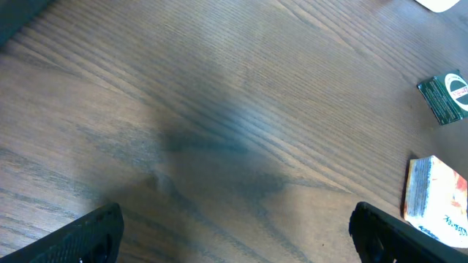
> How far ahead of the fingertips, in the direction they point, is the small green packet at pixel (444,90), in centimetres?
22.5 cm
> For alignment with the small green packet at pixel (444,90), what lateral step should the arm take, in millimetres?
right: 268 mm
